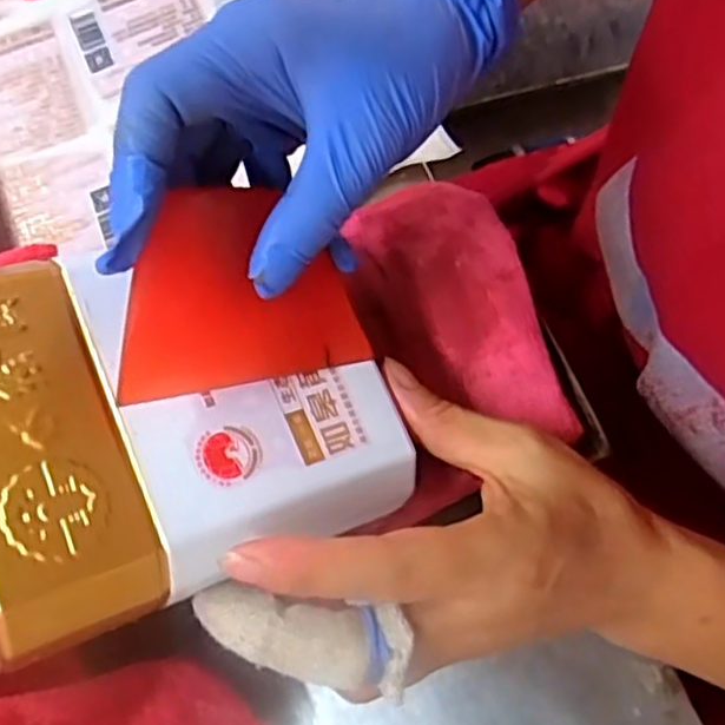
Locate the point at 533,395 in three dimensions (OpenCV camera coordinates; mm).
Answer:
(65, 12, 303)

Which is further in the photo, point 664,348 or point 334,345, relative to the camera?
point 664,348

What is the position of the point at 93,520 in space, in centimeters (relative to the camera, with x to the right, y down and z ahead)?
(-7.1, 4.2, 21.5)

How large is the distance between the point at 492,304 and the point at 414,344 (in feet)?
0.114

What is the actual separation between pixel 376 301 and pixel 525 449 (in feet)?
0.303

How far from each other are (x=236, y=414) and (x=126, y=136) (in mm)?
86

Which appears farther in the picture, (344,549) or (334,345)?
(334,345)

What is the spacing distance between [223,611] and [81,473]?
58 millimetres

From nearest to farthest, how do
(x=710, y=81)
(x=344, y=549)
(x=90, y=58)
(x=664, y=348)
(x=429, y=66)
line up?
(x=344, y=549)
(x=429, y=66)
(x=710, y=81)
(x=664, y=348)
(x=90, y=58)

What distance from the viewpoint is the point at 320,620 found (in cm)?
23.0

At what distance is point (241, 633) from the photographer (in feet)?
0.761

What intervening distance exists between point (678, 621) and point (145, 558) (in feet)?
0.597

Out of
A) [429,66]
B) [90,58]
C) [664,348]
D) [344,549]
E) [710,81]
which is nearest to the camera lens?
[344,549]

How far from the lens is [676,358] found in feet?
1.082

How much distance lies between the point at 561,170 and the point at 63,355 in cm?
35.9

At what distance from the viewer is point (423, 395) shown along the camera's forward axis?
0.277 m

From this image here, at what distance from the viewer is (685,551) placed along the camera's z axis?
0.912ft

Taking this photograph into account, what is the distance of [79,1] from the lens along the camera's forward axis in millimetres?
431

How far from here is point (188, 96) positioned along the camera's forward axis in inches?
8.48

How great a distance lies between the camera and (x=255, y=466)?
0.791 ft

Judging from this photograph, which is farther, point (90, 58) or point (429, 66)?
point (90, 58)

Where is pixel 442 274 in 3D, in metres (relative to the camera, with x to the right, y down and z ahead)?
(0.033, -0.036, 0.324)

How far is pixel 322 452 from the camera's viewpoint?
25.3 cm
